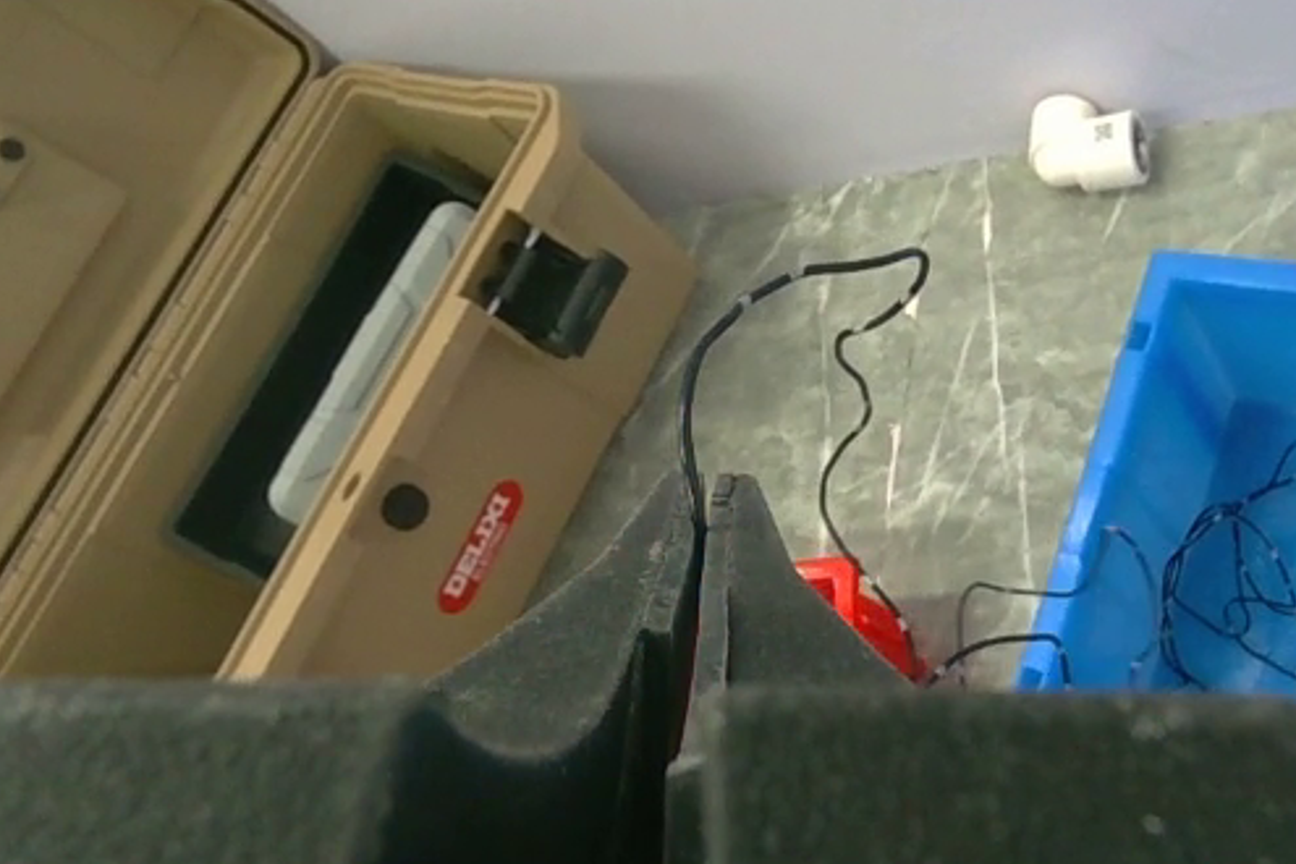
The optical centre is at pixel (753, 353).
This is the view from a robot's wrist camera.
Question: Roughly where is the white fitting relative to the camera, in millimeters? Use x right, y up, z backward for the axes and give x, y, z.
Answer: (166, 106, -572)

